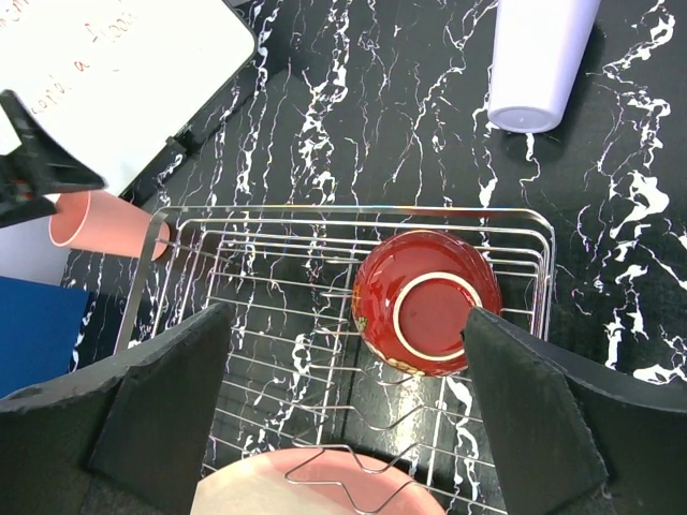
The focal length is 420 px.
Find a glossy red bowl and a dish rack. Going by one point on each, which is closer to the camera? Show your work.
Glossy red bowl: pixel (419, 287), depth: about 27.7 cm
Dish rack: pixel (302, 385), depth: about 44.5 cm
Compare the depths: 27.7 < 44.5
Closer: glossy red bowl
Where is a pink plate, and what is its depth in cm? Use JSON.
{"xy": [249, 487], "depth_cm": 33.6}
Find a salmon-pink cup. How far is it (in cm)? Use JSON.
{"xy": [93, 220], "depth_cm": 50.4}
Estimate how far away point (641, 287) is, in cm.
31.8
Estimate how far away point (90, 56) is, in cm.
56.0
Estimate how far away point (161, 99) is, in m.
0.60
